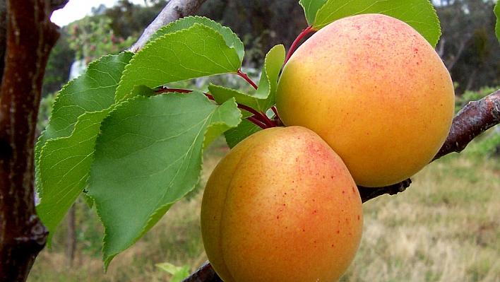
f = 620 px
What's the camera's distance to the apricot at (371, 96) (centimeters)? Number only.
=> 18.0
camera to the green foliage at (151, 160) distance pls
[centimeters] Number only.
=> 16.7
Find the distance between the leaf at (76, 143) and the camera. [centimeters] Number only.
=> 18.0
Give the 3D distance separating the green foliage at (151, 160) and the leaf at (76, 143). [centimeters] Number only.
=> 2.7
